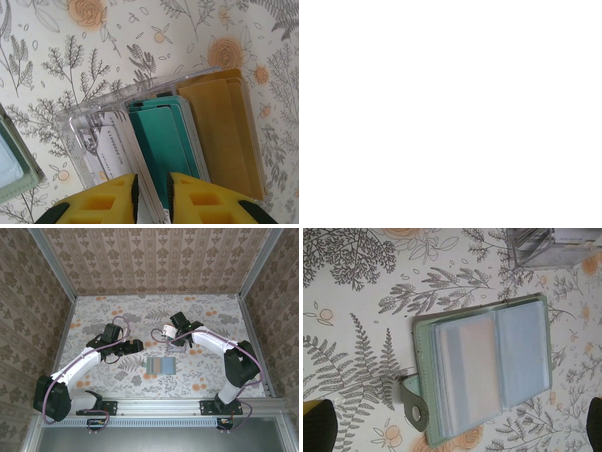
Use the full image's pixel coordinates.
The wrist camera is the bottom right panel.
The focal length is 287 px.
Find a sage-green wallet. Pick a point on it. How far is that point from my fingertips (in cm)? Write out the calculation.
Where the fingertips would meet: pixel (461, 412), depth ≈ 9.4 cm
Sage-green wallet: pixel (483, 366), depth ≈ 25.0 cm
Forward = object depth − fingertip depth = 25.0 − 9.4 = 15.6 cm
Right of the fingertips ≈ 2.2 cm
Down from the fingertips ≈ 1.7 cm
Straight-line distance = √(forward² + right² + down²) = √(15.6² + 2.2² + 1.7²) = 15.8 cm
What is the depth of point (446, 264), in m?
0.235
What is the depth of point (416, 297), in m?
0.220
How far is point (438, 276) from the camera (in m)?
0.232
